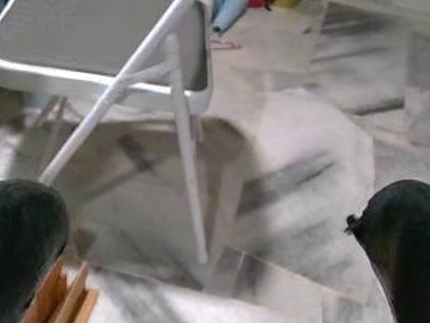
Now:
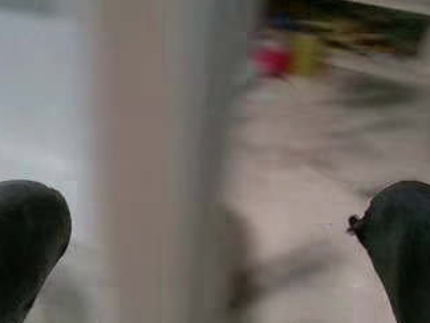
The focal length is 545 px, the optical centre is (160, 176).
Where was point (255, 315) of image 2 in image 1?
[267, 214]
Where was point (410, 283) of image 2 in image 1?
on the gripper
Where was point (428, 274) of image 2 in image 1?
on the gripper
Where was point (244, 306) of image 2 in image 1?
[257, 207]
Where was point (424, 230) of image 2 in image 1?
on the gripper
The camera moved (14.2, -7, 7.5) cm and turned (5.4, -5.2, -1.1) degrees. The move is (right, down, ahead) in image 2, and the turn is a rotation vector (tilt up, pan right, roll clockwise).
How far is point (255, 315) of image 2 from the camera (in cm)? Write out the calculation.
Match in image 1: (267, 214)
Lens distortion: small
Corrected for the turn = (267, 214) rotated by (-5.4, 5.2, 1.1) degrees = (320, 270)
Disparity in x = 320 − 255 = 65 px
Pixels from centre = 320 − 160 = 160 px
Depth = (focal length × move right − pixels from centre × move ahead) ÷ disparity = (545 × 14.2 − 160 × 7.5) ÷ 65 = (7739 − 1200) ÷ 65 = 6539 ÷ 65 = 100.6 cm
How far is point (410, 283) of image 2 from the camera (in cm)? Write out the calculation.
Match in image 1: it moves with the camera, so can't triangulate
Depth ≈ 8.7 cm
